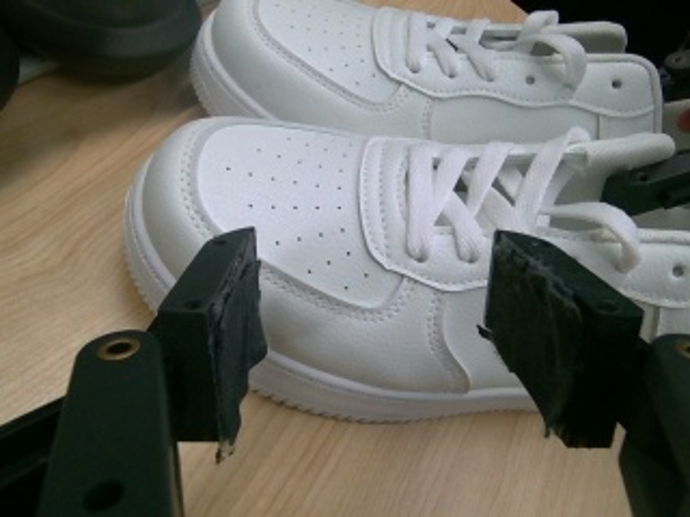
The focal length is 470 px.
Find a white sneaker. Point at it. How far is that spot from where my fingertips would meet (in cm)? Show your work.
Where the fingertips would meet: pixel (369, 266), depth ≈ 11.2 cm
White sneaker: pixel (346, 65), depth ≈ 20.2 cm
Forward = object depth - fingertip depth = 20.2 - 11.2 = 9.0 cm
Right of the fingertips ≈ -0.2 cm
Down from the fingertips ≈ -8.6 cm
Total distance = sqrt(forward^2 + right^2 + down^2) = sqrt(9.0^2 + (-0.2)^2 + (-8.6)^2) = 12.4 cm
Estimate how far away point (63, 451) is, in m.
0.05
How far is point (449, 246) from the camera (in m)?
0.15
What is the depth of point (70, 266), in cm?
17.5
